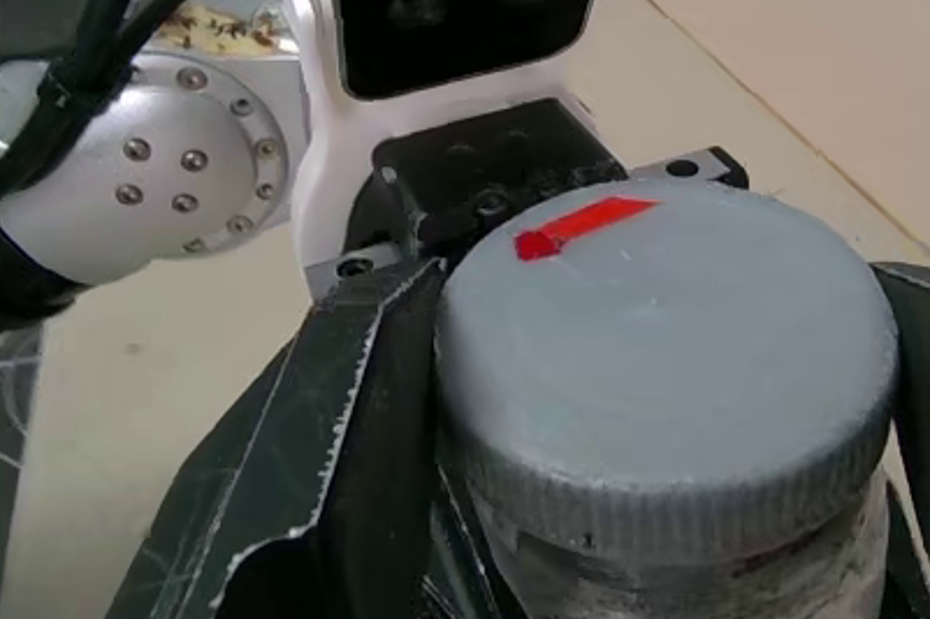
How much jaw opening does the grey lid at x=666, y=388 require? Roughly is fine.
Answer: 4 cm
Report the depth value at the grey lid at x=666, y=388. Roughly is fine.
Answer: 8 cm
